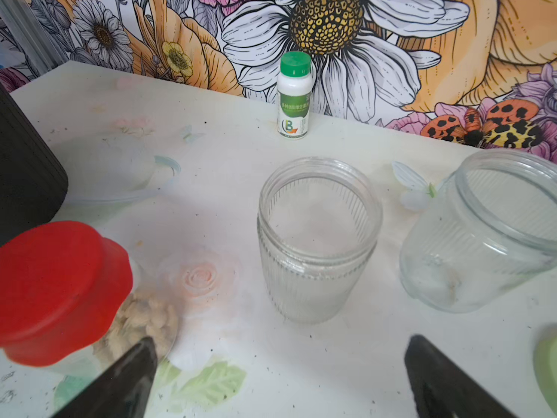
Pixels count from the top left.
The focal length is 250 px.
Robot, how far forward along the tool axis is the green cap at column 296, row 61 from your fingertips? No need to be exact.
303 millimeters
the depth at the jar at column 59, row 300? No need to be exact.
126 millimeters
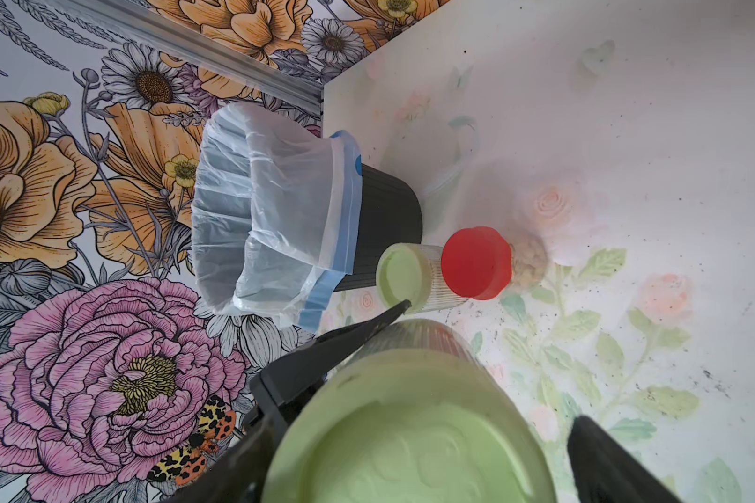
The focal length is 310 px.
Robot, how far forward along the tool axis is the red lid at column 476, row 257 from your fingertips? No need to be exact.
211 millimeters
